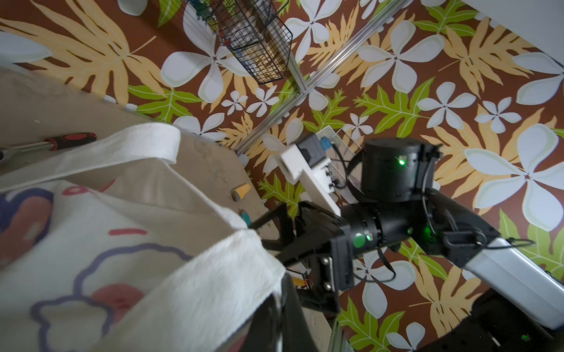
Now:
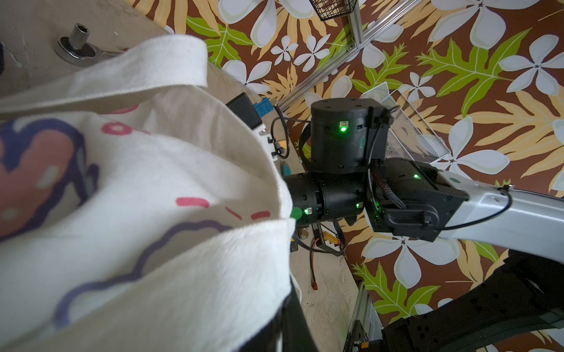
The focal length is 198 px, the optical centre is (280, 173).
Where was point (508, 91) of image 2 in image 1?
[427, 126]
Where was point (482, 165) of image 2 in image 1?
hidden
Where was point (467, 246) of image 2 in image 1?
[420, 268]
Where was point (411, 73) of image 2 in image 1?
[351, 114]
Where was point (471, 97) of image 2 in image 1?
[402, 132]
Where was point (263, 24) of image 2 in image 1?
[210, 84]
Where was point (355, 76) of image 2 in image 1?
[305, 118]
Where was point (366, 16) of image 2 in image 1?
[306, 68]
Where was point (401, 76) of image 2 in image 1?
[343, 116]
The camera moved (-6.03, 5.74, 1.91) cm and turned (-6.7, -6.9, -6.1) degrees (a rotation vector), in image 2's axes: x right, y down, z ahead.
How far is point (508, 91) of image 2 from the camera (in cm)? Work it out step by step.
Match in image 1: (427, 126)
Lens distortion: small
Corrected for the turn = (427, 126) rotated by (6.7, 6.9, 6.1) degrees = (480, 114)
Shift in x = 480 - 508 = -28 px
Pixels from centre = 480 - 280 = 200 px
Depth = (focal length * move right - pixels from centre * move ahead) / shift = (198 * (-6.03) - 200 * 1.91) / (-28) = (-1193.94 - 382) / (-28) = -1575.94 / (-28) = 56.3 cm
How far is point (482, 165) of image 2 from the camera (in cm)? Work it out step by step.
Match in image 1: hidden, so can't triangulate
Depth by eye ~ 56.7 cm
